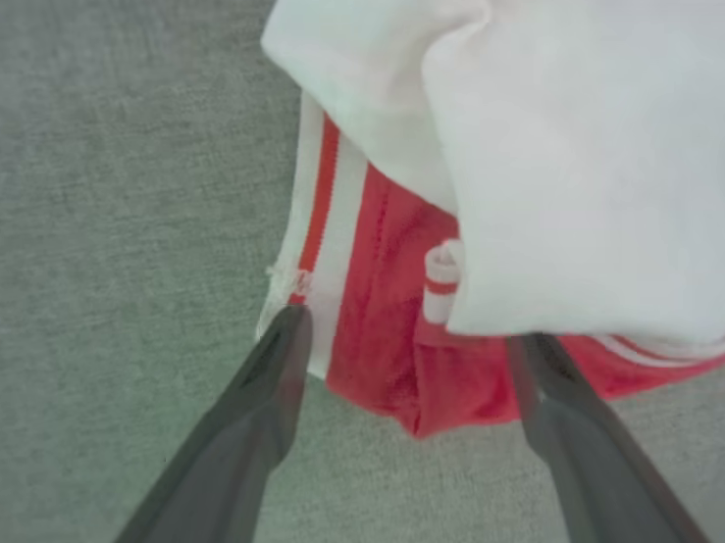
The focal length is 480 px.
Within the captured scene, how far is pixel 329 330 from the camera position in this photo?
11.6 cm

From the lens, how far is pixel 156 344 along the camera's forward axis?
0.407ft

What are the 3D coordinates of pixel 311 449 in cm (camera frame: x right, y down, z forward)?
(-1.3, 4.7, 13.4)

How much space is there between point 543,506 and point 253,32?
14.8 centimetres

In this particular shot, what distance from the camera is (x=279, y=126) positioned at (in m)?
0.11

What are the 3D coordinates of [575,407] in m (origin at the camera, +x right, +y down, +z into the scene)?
(0.033, 0.021, 0.074)

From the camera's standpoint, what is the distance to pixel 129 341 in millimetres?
124

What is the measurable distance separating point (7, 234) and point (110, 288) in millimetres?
25

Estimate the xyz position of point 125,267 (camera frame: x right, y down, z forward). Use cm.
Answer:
(-5.5, -0.1, 11.9)

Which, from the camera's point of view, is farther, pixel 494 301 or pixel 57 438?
pixel 57 438

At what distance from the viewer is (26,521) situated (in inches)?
5.37

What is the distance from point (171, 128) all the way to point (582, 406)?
0.330 feet

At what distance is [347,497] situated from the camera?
139 mm

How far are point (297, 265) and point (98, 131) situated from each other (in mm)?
53

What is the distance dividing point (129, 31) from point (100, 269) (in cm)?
5.4

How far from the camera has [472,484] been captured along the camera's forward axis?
0.14 m

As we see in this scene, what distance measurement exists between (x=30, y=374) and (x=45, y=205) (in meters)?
0.04

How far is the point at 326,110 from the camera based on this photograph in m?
0.10

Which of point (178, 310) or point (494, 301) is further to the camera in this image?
point (178, 310)

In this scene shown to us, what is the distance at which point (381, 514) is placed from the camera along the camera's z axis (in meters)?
0.14

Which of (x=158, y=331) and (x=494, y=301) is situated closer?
(x=494, y=301)
